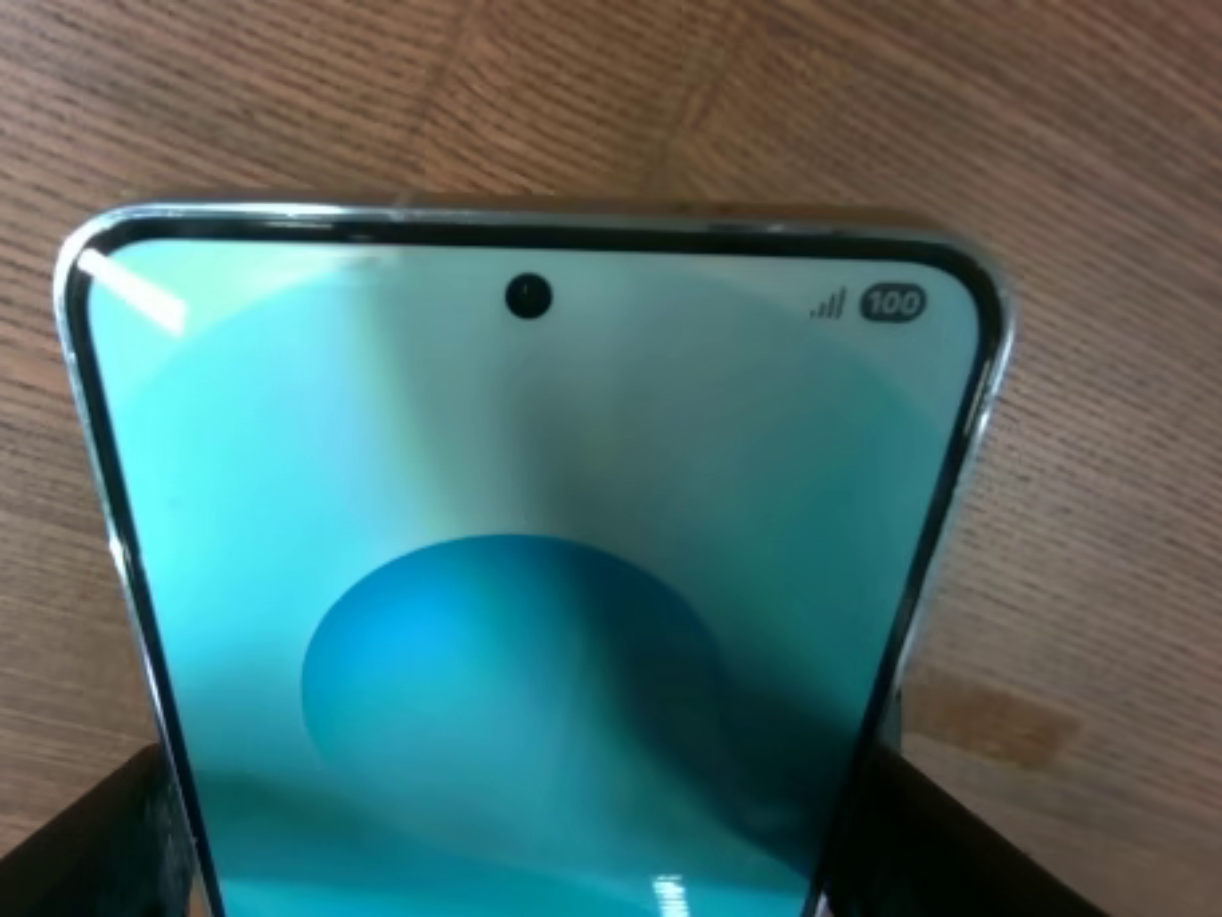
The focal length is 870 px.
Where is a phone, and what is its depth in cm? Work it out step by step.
Pixel: (530, 455)
Opposite edges: (124, 581), (923, 581)
Apparent size = 923 - 124 = 799 px
Actual size ~ 6.5 cm
Depth = focal length * actual size / apparent size = 870 * 6.5 / 799 = 7.1 cm
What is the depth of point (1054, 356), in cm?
15.9
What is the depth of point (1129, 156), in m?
0.145
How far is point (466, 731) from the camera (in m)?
0.078
